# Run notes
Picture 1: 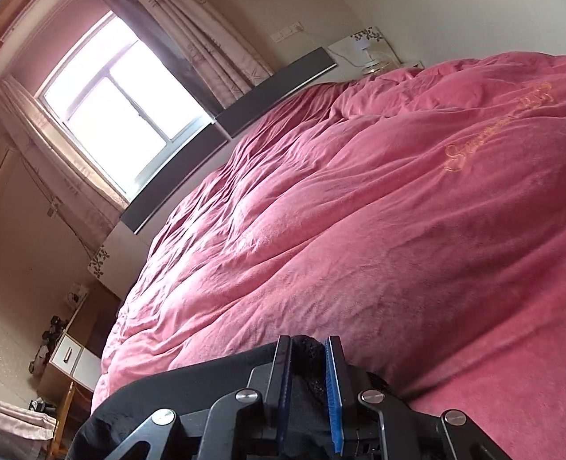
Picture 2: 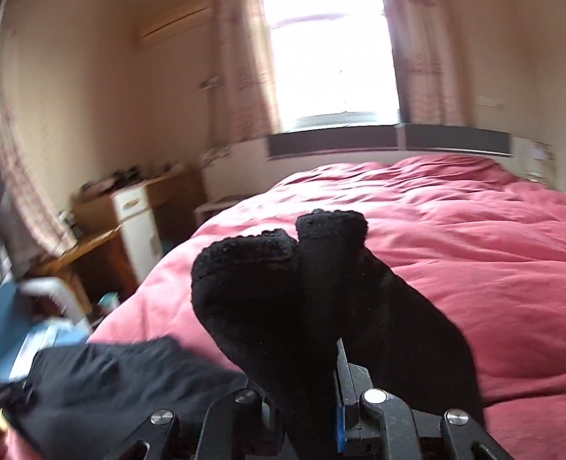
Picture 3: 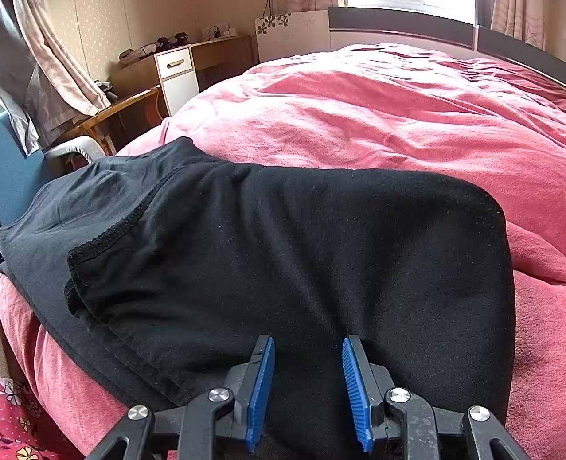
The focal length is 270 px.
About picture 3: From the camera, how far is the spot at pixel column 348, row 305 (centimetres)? 12.4 centimeters.
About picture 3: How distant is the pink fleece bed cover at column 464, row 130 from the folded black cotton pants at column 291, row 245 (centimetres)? 25.9 centimeters.
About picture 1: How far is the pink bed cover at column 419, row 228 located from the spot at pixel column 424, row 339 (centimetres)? 10.8 centimeters.
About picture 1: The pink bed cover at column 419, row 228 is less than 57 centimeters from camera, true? Yes.
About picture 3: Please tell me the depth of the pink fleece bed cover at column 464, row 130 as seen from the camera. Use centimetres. 24.8 centimeters.
